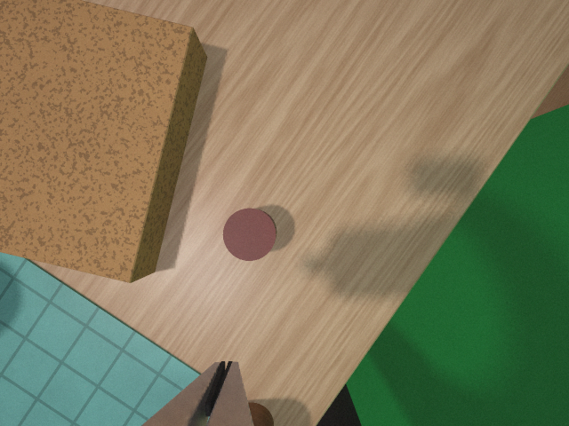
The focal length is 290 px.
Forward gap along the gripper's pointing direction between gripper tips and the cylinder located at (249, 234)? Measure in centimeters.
Close to 10.5 centimeters.
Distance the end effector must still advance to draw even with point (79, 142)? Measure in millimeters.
102 millimeters along the approach axis.
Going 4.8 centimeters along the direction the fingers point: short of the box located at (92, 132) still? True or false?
true
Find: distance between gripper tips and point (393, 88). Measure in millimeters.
Distance is 239 millimeters.
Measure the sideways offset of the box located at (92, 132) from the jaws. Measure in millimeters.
111 millimeters left or so.
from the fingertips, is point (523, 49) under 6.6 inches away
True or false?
false
